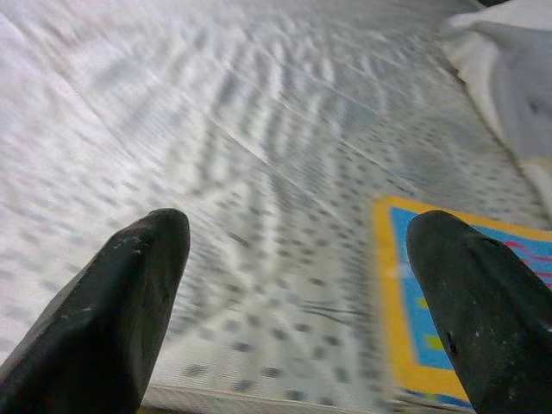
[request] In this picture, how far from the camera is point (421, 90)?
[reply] Depth: 51.4cm.
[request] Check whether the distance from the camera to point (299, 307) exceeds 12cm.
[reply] Yep
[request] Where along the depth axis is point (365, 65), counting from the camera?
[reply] Somewhere near 55.7cm.
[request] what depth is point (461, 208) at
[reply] Maybe 32.2cm.
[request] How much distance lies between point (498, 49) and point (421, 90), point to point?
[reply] Roughly 10.3cm in a straight line.
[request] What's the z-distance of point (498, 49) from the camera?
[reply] Maybe 44.5cm.
